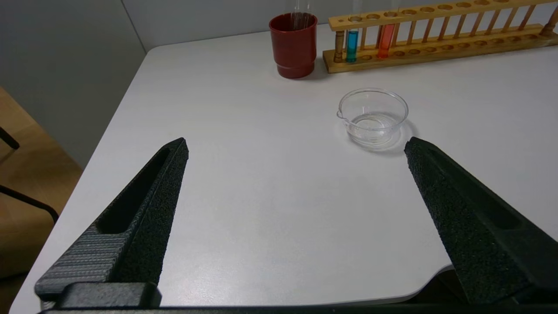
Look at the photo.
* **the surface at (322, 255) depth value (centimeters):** 28
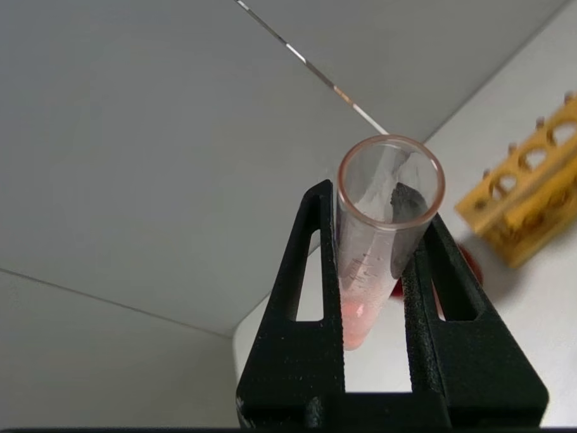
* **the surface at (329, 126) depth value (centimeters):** 49
